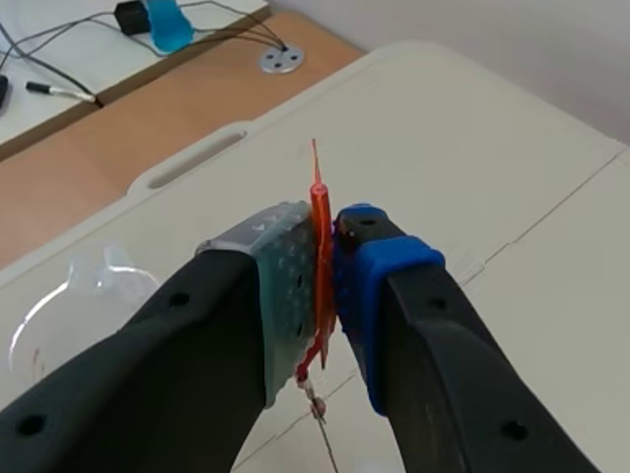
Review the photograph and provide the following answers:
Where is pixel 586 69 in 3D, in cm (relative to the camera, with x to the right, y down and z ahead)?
(30.5, -18.8, 68.2)

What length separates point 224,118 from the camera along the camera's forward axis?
3.236 feet

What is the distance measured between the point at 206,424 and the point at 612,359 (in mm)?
386

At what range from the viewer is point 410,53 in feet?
2.125

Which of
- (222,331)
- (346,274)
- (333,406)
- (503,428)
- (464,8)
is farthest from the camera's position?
(464,8)

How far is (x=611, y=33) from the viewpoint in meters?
0.629

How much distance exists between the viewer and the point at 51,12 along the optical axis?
1249 millimetres

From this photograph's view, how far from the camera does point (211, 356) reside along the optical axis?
9.2 cm

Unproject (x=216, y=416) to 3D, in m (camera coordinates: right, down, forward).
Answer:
(-0.014, 0.026, 0.094)

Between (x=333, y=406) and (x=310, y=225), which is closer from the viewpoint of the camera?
(x=310, y=225)

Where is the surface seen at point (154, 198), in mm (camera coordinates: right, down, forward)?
(-138, -34, 573)

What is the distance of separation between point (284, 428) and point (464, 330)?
0.363m

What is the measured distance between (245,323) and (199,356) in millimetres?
14

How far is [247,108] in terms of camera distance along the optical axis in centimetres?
99.2

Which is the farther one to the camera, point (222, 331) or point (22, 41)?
point (22, 41)

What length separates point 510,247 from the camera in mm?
480

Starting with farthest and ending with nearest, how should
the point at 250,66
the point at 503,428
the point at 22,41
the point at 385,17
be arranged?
1. the point at 22,41
2. the point at 250,66
3. the point at 385,17
4. the point at 503,428

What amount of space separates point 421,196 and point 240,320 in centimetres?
44.1

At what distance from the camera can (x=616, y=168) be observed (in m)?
0.508

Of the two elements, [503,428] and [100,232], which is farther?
[100,232]

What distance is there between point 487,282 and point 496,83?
9.07 inches

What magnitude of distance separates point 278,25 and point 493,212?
2.430 ft

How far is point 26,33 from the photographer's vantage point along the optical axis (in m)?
1.212
